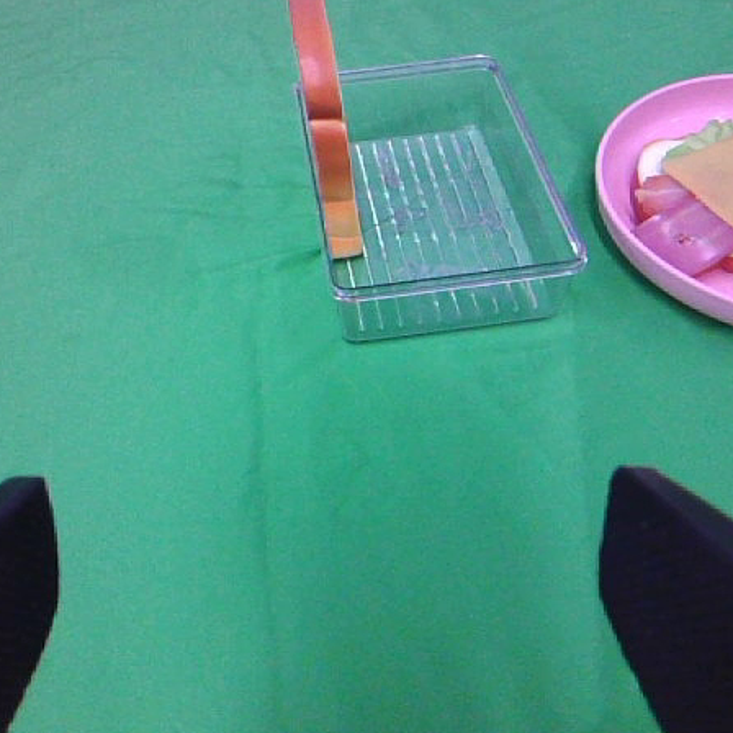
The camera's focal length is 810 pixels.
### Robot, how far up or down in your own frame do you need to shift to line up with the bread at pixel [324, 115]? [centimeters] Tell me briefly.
Target offset 2.2 cm up.

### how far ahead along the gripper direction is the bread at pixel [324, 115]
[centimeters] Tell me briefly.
About 31.7 cm along the axis.

